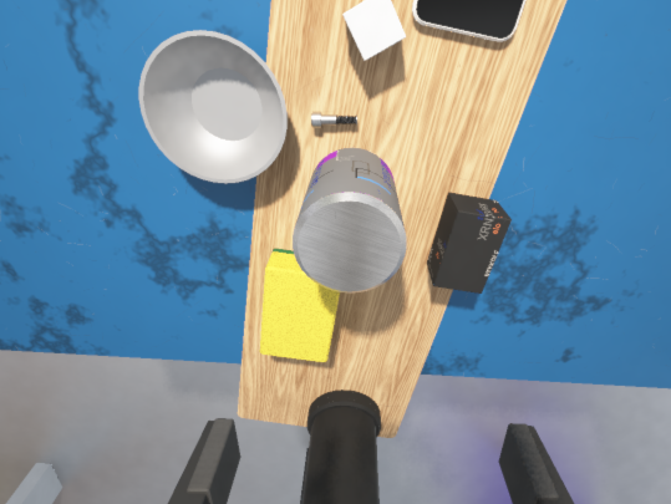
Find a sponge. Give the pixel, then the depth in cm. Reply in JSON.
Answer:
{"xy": [295, 311], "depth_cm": 37.4}

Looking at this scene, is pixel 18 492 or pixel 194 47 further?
pixel 18 492

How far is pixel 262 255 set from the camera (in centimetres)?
38.9

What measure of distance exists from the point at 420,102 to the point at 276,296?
0.207 meters

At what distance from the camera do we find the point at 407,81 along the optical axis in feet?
0.997

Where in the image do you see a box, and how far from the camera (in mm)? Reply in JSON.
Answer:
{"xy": [467, 243], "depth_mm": 322}

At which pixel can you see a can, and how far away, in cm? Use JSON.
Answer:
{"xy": [350, 223], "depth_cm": 24.5}

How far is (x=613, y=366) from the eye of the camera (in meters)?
0.435

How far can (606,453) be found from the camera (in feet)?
5.634

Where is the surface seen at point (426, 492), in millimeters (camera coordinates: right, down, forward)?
(447, 1175, 1921)

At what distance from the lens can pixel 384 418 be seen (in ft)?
1.629

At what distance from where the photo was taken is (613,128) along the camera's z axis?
31.1 cm

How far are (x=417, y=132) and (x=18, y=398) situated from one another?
2.071 metres

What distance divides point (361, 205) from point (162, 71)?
7.04 inches

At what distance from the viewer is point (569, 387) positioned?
5.016ft

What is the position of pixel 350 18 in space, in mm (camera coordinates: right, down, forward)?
(10, -152, 259)

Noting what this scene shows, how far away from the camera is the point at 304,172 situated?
0.345m

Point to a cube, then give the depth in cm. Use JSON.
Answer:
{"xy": [374, 25], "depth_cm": 26.0}

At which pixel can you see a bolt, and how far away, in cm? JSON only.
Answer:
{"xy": [330, 120], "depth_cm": 31.2}

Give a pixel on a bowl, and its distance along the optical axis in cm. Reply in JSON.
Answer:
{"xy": [213, 106], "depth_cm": 31.9}

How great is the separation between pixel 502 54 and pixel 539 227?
0.155m
